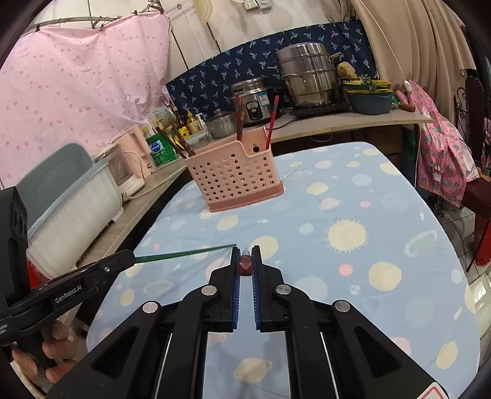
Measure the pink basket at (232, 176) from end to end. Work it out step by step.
Physical size ≈ 17.8 cm
Opposite edges: (197, 184), (273, 159)
Apparent size = √((273 − 197)² + (184 − 159)²) = 80 px
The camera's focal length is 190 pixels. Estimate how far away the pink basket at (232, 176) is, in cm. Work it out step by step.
Depth = focal length × physical size / apparent size = 190 × 17.8 / 80 = 42.3 cm
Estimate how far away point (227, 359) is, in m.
0.173
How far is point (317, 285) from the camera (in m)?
0.219
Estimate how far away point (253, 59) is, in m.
0.931
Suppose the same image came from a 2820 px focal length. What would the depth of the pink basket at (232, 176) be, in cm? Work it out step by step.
Depth = focal length × physical size / apparent size = 2820 × 17.8 / 80 = 627.5 cm
